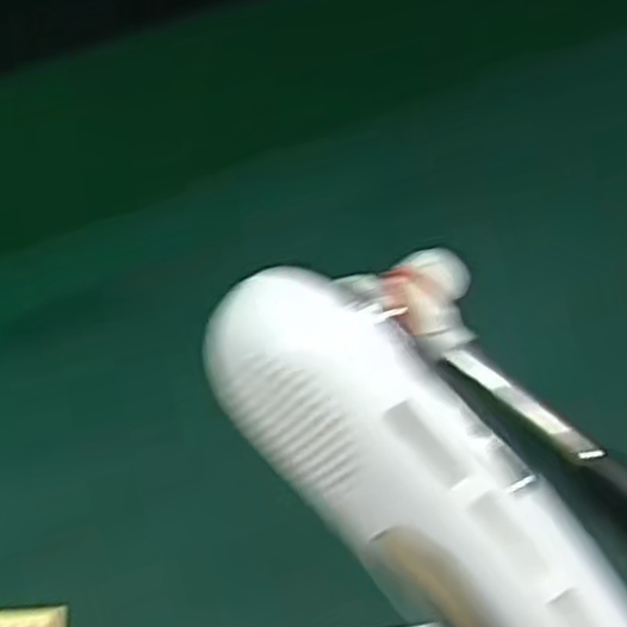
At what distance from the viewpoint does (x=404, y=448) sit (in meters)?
0.21

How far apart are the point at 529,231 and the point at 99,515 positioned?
0.29m

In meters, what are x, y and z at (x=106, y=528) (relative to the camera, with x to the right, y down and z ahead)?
(-0.097, 0.101, 0.441)

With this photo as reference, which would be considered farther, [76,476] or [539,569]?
[76,476]

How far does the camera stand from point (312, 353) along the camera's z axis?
217mm

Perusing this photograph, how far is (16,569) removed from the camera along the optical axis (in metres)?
0.44

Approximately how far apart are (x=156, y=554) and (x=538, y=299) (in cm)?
26.1

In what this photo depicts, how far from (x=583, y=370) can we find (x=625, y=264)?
6.5 centimetres

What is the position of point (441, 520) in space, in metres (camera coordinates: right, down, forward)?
(0.030, 0.048, 0.215)

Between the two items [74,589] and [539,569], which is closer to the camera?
[539,569]

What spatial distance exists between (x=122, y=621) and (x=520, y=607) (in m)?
0.27

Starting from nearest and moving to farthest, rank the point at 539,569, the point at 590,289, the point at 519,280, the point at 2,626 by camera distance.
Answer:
1. the point at 539,569
2. the point at 2,626
3. the point at 590,289
4. the point at 519,280

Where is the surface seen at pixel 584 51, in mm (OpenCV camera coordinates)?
(160, -154, 556)

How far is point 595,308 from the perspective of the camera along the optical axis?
1.663 feet

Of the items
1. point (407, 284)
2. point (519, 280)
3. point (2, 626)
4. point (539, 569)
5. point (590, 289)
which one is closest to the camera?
point (539, 569)

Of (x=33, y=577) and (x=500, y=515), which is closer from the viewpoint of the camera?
(x=500, y=515)

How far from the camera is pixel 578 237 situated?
52.7cm

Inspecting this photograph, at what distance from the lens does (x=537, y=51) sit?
1.827 ft

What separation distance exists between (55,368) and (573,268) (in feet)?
0.92

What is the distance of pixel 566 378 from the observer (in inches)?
20.96

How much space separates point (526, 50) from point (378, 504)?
1.345 feet

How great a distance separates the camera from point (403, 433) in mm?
214

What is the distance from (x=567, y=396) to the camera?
53.5 cm
